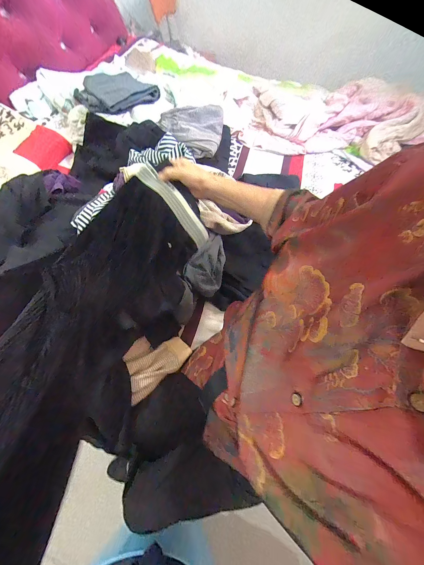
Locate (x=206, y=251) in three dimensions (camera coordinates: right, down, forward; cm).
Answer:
(-1.6, -8.7, 60.2)

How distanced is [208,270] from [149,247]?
0.600 feet

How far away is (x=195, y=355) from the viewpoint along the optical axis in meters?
0.531

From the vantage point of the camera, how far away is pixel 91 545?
2.542ft

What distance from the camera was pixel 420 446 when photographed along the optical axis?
0.458 ft

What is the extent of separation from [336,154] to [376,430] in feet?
3.724

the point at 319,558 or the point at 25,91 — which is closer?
the point at 319,558

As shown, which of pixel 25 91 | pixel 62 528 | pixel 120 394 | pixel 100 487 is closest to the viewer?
pixel 120 394

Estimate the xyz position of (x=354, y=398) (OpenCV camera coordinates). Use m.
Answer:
(0.105, 0.085, 0.158)

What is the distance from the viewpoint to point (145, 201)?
1.459ft

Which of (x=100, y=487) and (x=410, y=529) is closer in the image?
(x=410, y=529)

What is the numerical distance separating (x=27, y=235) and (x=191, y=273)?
470 mm

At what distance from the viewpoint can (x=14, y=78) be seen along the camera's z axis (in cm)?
99.4

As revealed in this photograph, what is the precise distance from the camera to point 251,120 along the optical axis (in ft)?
3.399

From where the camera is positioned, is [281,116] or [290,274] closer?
[290,274]

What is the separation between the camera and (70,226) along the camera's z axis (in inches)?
23.83

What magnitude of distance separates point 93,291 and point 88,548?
1034mm

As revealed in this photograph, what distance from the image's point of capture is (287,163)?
0.977 m

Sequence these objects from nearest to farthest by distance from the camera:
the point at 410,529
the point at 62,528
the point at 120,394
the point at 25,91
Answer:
the point at 410,529 → the point at 120,394 → the point at 62,528 → the point at 25,91

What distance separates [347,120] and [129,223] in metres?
1.126

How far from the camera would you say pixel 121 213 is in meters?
0.440

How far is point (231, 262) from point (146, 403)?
0.440 meters

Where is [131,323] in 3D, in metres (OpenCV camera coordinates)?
(-0.161, 0.082, 0.427)
